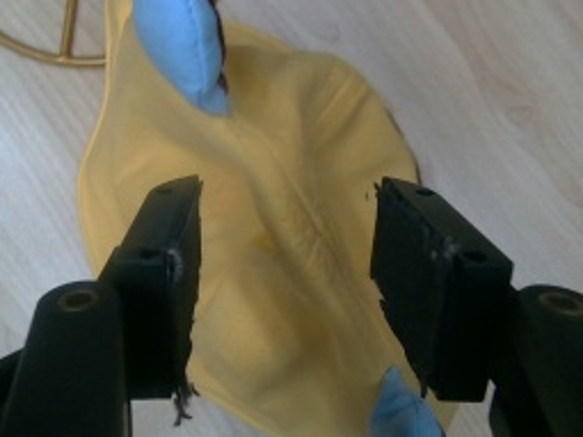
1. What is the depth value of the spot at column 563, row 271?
about 0.281 meters
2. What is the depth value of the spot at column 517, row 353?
about 0.070 meters
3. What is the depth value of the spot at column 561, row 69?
about 0.280 meters
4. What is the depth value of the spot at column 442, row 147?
about 0.271 meters
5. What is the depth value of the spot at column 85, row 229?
about 0.237 meters
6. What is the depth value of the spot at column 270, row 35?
about 0.255 meters
